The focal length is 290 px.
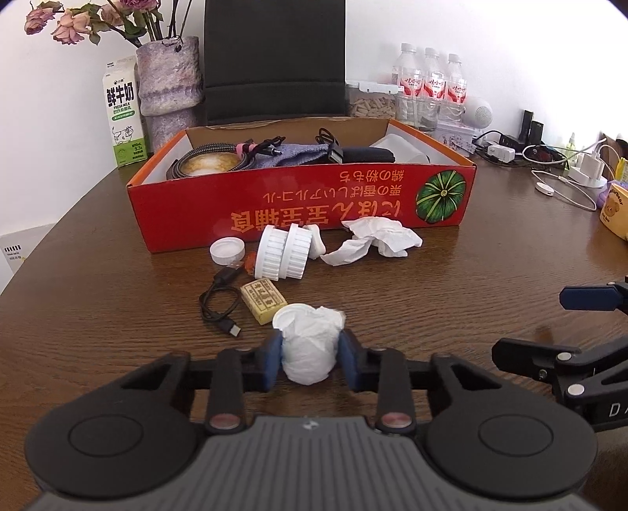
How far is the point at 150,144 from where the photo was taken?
524 millimetres

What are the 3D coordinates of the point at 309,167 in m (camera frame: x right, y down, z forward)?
(-0.002, -0.076, 0.224)

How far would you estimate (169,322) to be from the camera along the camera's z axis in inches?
7.39

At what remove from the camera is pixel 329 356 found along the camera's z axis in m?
0.14

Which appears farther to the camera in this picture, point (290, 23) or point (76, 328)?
point (290, 23)

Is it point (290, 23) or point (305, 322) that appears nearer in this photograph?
point (305, 322)

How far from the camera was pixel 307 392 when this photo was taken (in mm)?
151

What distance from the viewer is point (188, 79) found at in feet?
1.39

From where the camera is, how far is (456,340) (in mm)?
175

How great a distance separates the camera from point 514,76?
1.735 feet

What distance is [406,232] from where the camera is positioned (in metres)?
0.25

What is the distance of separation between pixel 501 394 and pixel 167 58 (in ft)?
1.94

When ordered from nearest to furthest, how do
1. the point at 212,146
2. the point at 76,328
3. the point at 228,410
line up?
1. the point at 228,410
2. the point at 76,328
3. the point at 212,146

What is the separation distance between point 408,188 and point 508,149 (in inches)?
19.37

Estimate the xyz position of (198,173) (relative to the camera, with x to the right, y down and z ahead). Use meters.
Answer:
(-0.117, -0.094, 0.279)

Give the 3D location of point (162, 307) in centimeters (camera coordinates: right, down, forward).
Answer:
(-11.2, 3.3, 19.8)

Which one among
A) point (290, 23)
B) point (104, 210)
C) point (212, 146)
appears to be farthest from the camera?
point (290, 23)

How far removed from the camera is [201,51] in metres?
0.44

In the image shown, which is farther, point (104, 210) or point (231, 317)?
point (104, 210)

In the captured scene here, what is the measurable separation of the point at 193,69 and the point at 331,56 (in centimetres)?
25.5

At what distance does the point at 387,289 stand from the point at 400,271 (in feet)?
0.09

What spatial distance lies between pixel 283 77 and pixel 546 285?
503 mm

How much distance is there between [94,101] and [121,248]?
0.54m
